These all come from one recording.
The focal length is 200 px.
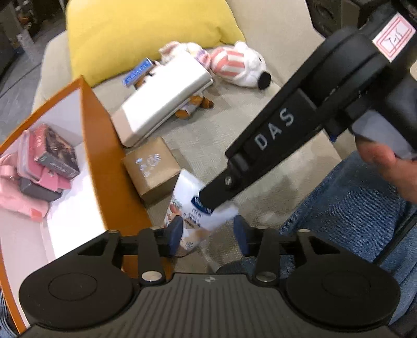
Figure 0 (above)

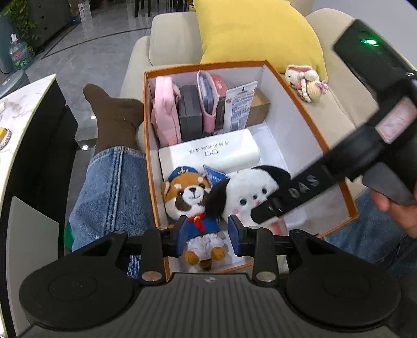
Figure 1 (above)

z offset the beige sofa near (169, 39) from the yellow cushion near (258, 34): 2.7 in
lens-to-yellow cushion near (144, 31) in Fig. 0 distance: 13.3 in
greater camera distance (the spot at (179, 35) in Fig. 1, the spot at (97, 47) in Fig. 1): the spot at (97, 47) in Fig. 1
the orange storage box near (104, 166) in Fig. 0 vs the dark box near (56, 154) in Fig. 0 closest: the orange storage box
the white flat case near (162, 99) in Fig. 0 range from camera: 9.9 in
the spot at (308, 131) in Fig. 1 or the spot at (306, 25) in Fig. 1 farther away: the spot at (306, 25) in Fig. 1
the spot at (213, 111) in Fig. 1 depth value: 10.4 in
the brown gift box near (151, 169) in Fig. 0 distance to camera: 8.9 in
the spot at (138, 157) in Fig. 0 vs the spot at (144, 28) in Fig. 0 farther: the spot at (144, 28) in Fig. 0
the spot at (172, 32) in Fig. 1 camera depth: 19.3 in
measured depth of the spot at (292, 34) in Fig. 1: 17.2 in
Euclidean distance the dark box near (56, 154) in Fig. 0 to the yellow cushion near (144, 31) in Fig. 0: 12.8 in
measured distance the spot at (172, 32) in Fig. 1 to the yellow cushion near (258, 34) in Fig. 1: 10.4 in
